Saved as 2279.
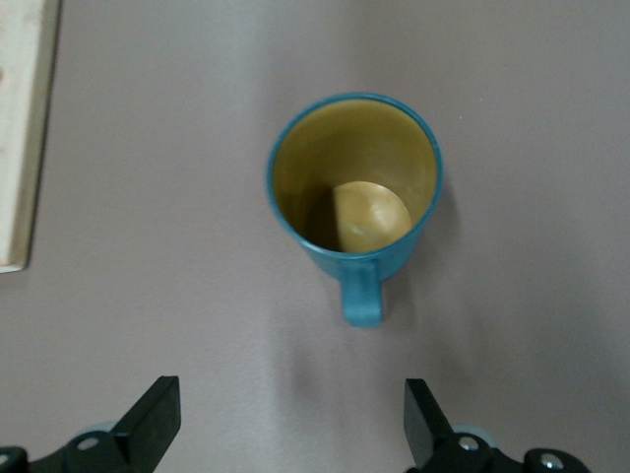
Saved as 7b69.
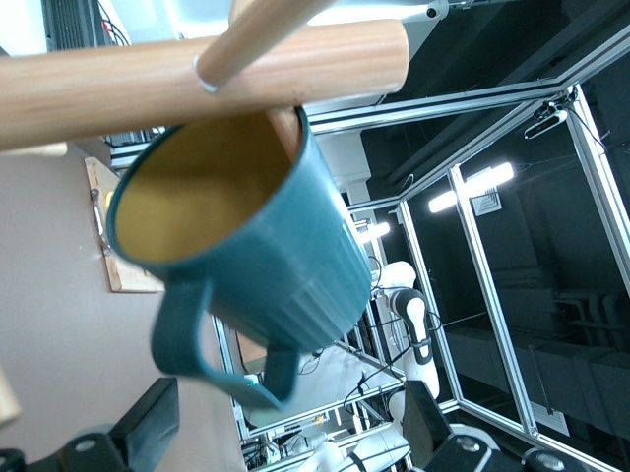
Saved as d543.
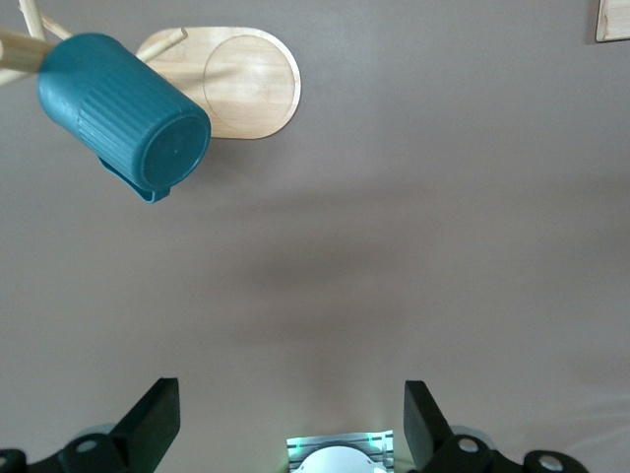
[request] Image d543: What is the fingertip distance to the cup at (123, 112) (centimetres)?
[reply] The straight-line distance between the gripper tips and the cup at (123, 112) is 21.1 cm.
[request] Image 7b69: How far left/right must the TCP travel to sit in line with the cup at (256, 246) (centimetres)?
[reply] For the fingers to line up with the cup at (256, 246), the hand should shift 0.9 cm left.
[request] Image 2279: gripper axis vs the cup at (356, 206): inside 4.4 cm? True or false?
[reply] False
